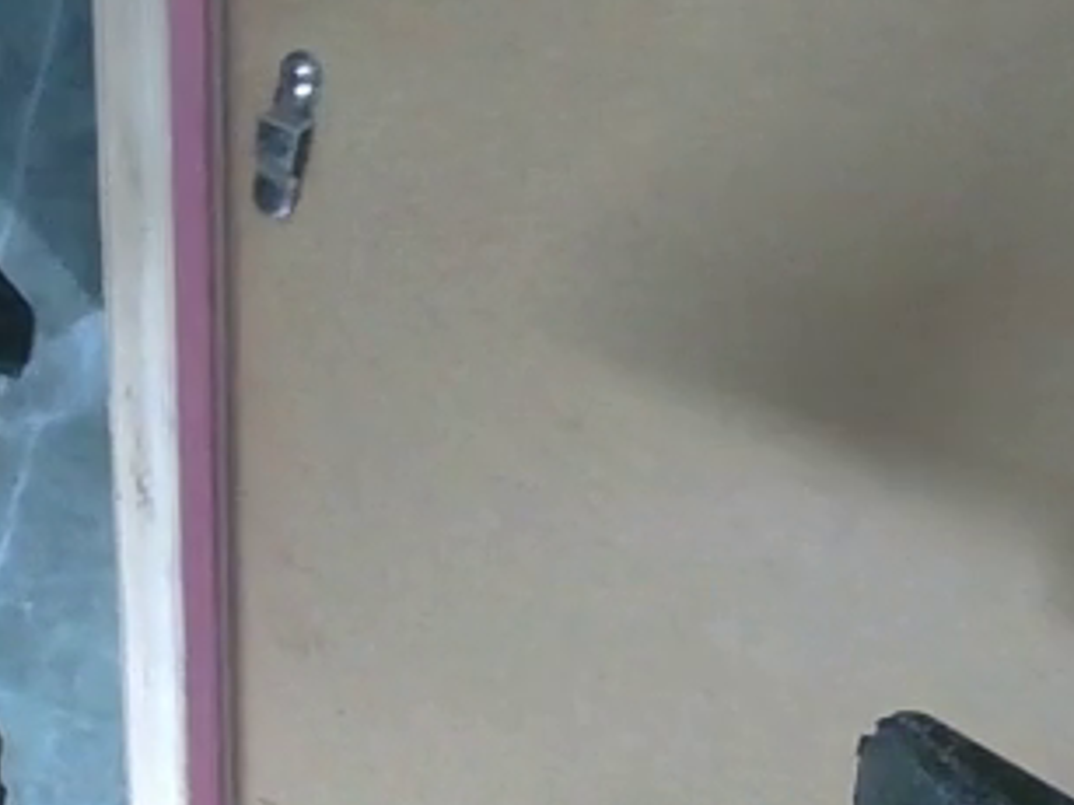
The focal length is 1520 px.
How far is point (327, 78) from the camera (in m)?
0.209
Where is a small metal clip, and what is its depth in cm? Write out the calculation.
Location: (288, 120)
Opposite edges: (271, 214), (298, 52)
Size in the image = √((298 − 271)² + (214 − 52)²) = 164 px
True size ≈ 2.3 cm
Distance = focal length × true size / size in the image = 1520 × 2.3 / 164 = 21.3 cm
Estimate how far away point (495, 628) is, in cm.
21.9
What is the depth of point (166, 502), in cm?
23.9
